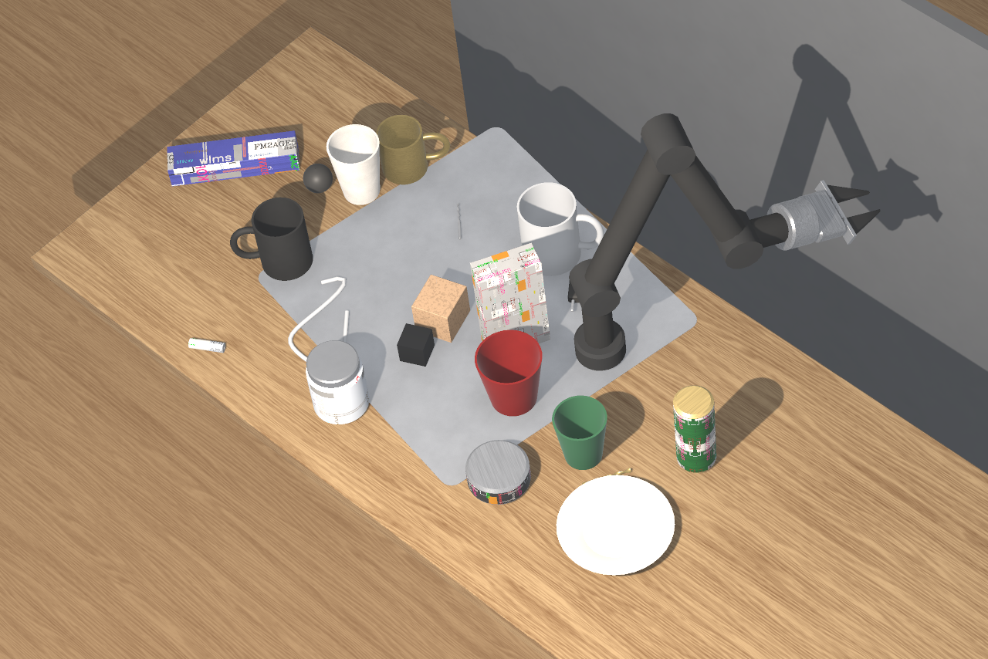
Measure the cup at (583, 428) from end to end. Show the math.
Real size: about 9.7 cm
Edges: (571, 396), (596, 464)
Size in pixels = sqrt((596 - 571)^2 + (464 - 396)^2) = 72 px
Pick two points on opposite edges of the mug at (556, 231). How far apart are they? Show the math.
Real size: about 12.1 cm
Edges: (523, 193), (579, 258)
Size in pixels = sqrt((579 - 523)^2 + (258 - 193)^2) = 86 px
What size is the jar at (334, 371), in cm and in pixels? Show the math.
Real size: about 11.6 cm
Edges: (328, 341), (345, 423)
Size in pixels = sqrt((345 - 328)^2 + (423 - 341)^2) = 84 px
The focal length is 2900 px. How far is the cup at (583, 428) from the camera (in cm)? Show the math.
Depth = focal length * real size / size in pixels = 2900 * 9.7 / 72 = 390.7 cm
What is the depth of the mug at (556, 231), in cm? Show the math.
Depth = focal length * real size / size in pixels = 2900 * 12.1 / 86 = 408.0 cm
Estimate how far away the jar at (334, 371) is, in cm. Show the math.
Depth = focal length * real size / size in pixels = 2900 * 11.6 / 84 = 400.5 cm
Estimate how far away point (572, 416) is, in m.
3.854
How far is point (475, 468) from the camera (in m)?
3.837
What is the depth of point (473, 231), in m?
4.122
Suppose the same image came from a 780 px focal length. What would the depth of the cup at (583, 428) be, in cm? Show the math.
Depth = focal length * real size / size in pixels = 780 * 9.7 / 72 = 105.1 cm
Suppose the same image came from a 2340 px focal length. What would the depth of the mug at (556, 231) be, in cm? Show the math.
Depth = focal length * real size / size in pixels = 2340 * 12.1 / 86 = 329.2 cm
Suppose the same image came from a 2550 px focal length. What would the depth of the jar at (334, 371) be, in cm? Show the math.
Depth = focal length * real size / size in pixels = 2550 * 11.6 / 84 = 352.1 cm
